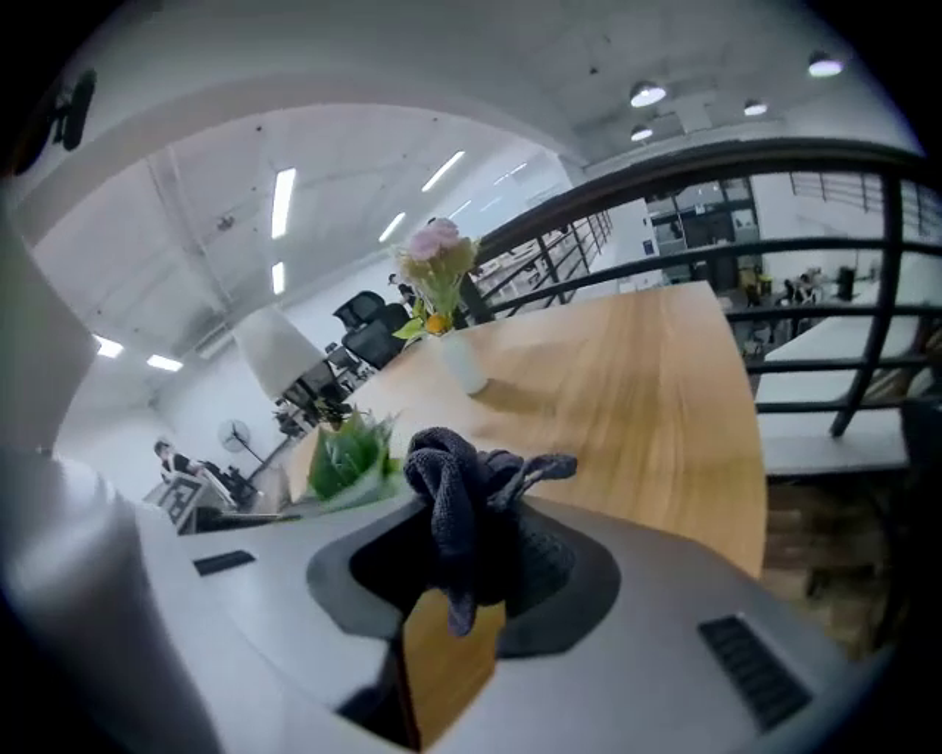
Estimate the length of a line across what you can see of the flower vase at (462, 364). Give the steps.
True size ≈ 12.1 cm
Endpoints: (445, 334), (478, 392)
Apparent size = √((478 − 445)² + (392 − 334)²) = 67 px
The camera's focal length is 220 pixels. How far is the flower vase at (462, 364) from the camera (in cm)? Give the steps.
Distance = focal length × true size ÷ apparent size = 220 × 12.1 ÷ 67 = 39.7 cm
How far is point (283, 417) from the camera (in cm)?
335.1
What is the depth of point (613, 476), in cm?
17.4
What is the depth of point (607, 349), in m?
0.323
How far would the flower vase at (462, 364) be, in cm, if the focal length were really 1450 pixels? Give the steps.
Distance = focal length × true size ÷ apparent size = 1450 × 12.1 ÷ 67 = 261.9 cm
